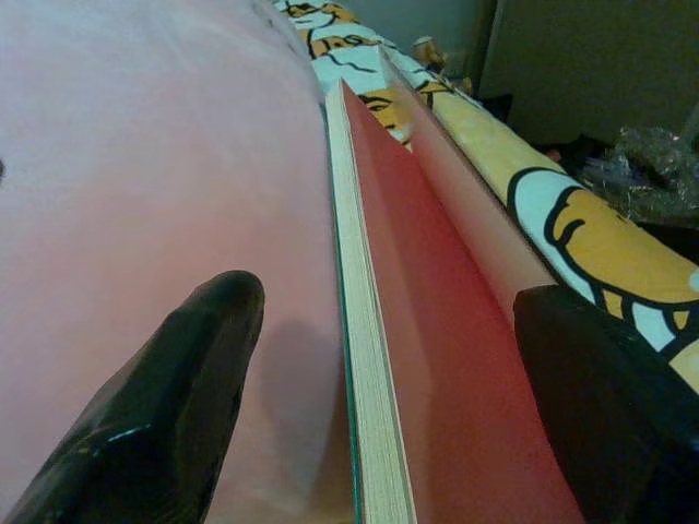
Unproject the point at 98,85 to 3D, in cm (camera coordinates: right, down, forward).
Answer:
(-9.4, -6.7, 16.1)

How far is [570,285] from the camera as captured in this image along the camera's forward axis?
245mm

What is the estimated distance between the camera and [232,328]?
8.3 centimetres

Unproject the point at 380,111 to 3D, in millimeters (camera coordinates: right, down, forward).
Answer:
(22, -136, 389)

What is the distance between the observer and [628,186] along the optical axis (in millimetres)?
860

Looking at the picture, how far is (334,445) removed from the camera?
0.385 ft

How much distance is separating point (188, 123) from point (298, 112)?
50 millimetres

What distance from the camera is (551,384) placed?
0.09m

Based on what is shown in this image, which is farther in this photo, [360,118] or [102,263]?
[360,118]

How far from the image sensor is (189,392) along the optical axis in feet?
0.21

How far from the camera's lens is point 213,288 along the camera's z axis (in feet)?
0.29

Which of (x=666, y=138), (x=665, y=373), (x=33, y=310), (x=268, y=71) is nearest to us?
(x=665, y=373)

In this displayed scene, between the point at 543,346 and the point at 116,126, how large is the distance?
0.15 metres

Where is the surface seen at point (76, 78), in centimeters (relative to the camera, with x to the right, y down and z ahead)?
(-10.1, -6.9, 16.0)

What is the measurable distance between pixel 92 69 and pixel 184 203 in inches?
3.01

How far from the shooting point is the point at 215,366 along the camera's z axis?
0.07m

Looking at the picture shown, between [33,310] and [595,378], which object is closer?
[595,378]

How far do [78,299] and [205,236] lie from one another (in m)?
0.04

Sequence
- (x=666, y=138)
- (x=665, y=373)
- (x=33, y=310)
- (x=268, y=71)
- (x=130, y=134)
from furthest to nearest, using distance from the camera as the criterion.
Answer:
(x=666, y=138) > (x=268, y=71) > (x=130, y=134) > (x=33, y=310) > (x=665, y=373)

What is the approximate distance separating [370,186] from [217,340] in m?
0.11

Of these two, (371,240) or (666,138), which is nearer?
(371,240)

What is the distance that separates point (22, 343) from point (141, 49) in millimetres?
134

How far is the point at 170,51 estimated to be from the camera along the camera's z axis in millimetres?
187
